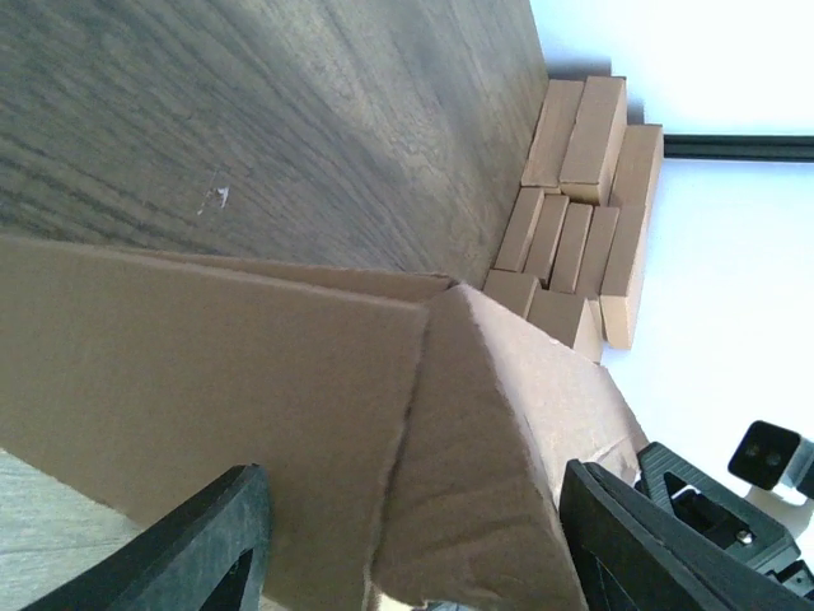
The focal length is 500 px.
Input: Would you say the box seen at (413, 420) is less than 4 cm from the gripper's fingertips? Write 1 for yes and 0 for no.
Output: 1
